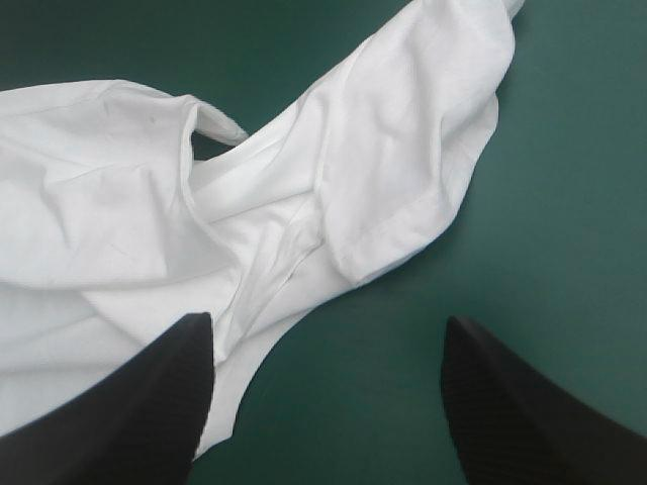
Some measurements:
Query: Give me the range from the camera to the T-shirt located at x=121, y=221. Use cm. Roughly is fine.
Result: 34
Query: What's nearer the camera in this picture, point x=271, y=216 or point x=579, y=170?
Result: point x=579, y=170
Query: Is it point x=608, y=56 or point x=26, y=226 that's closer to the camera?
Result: point x=608, y=56
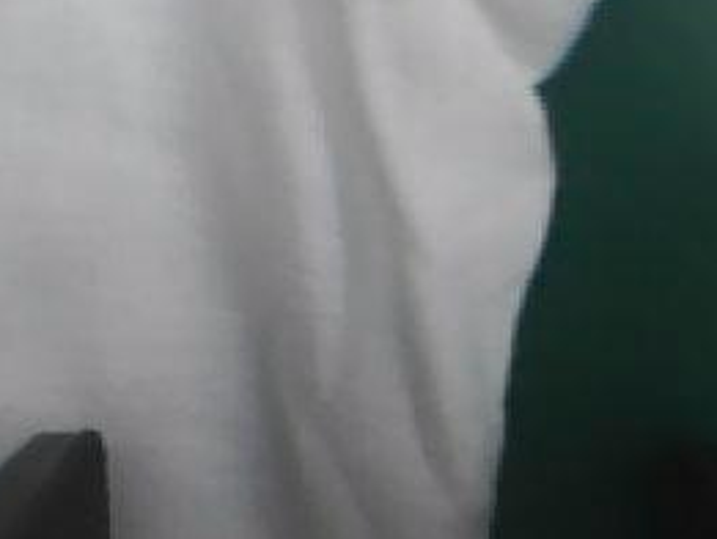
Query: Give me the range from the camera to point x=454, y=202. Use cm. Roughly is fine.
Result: 12
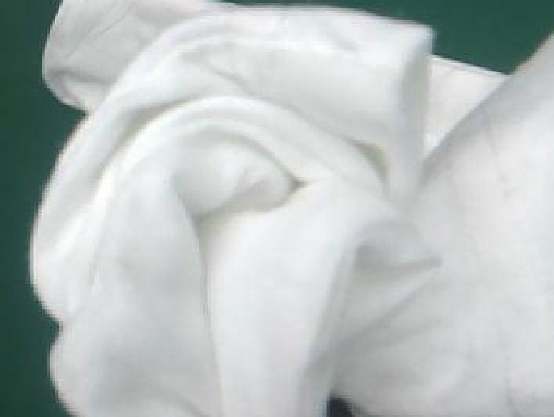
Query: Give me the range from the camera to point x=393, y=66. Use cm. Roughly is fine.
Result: 10
